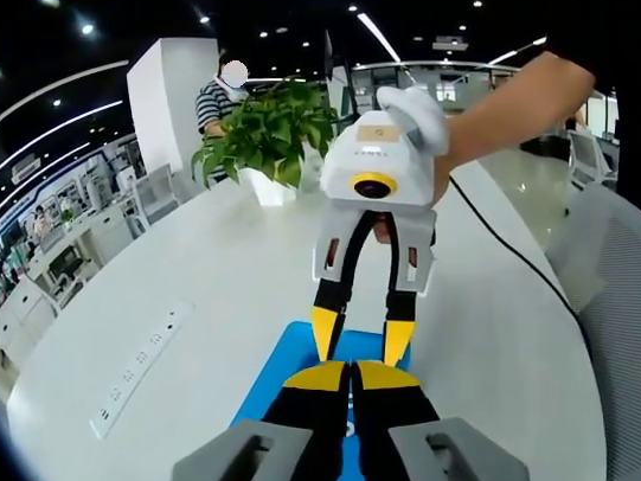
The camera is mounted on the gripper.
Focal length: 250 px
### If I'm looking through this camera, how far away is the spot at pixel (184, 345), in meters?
Roughly 0.302 m from the viewpoint.

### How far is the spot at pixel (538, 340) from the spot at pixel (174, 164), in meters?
3.365 m

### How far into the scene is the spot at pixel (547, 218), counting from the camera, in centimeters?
Its depth is about 171.2 cm.

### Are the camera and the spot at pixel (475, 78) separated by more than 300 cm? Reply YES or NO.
YES.

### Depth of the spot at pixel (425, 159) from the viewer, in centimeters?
Somewhere near 14.4 cm.

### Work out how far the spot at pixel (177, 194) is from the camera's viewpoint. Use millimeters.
Looks like 2191 mm.

